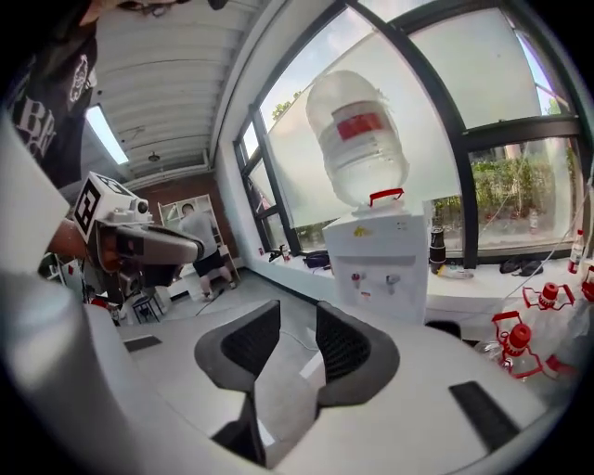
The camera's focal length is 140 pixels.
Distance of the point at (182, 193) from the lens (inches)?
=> Maybe 100 in.
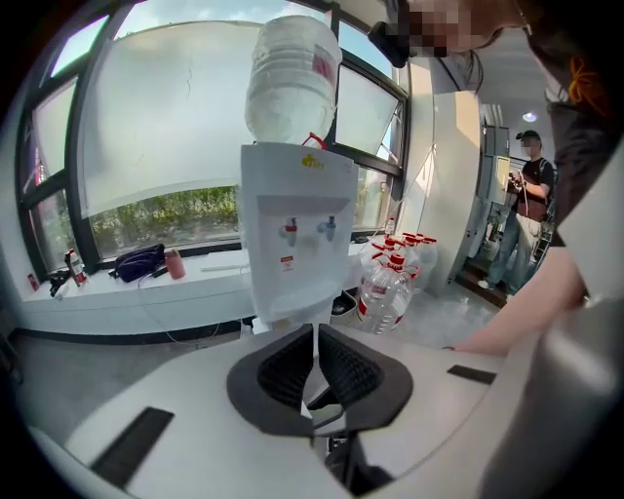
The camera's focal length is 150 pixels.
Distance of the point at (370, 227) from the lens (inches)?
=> Maybe 57 in.
